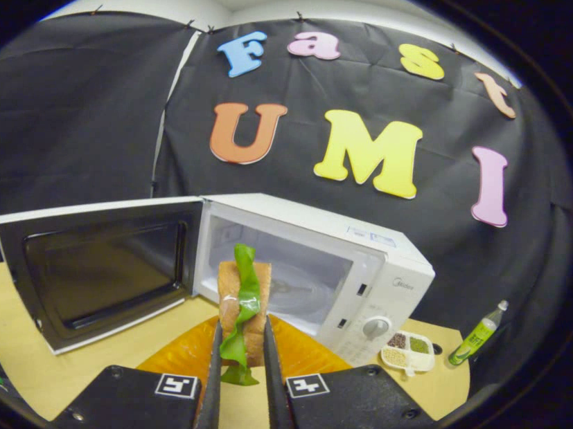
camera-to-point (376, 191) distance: 26.9 inches
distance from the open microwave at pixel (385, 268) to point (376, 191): 18.0 inches
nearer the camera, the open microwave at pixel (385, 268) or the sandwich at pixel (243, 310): The sandwich
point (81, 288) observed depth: 7.7 inches
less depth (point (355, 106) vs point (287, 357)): Point (287, 357)
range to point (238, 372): 3.9 inches
